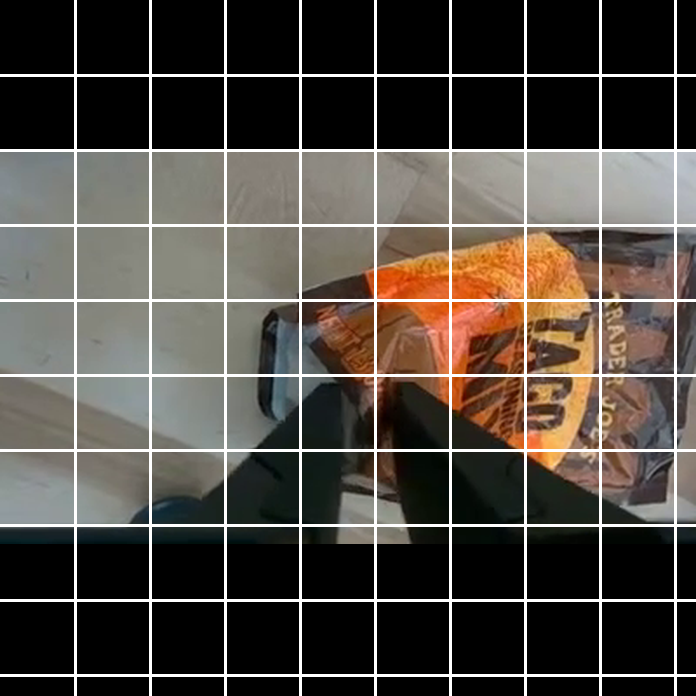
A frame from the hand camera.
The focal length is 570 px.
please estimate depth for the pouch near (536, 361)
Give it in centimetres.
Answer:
13.3 centimeters
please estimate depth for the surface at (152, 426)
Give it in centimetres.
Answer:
13.6 centimeters
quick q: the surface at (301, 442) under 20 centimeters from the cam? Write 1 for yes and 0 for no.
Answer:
1
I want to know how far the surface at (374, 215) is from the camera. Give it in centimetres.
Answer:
13.3 centimeters
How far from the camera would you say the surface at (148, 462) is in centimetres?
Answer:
13.8 centimeters
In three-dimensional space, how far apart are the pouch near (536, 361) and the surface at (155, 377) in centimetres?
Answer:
8.9 centimeters
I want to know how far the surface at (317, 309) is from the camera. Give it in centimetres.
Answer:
11.2 centimeters
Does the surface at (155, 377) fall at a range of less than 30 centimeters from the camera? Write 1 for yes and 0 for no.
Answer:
1
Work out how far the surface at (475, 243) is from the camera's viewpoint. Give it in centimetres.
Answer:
14.0 centimeters
